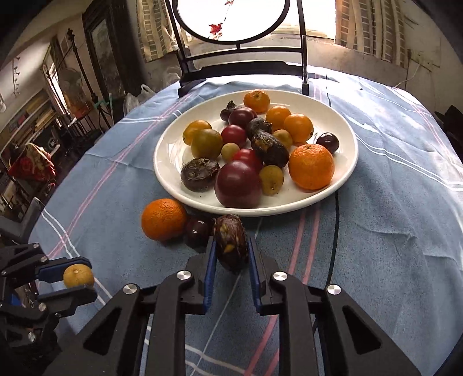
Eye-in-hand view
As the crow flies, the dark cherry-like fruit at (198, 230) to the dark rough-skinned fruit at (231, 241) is 3.9 cm.
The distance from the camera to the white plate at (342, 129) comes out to 18.9 cm.
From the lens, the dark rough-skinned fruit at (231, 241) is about 11.1 cm away.
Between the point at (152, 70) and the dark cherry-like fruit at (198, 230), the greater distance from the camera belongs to the point at (152, 70).
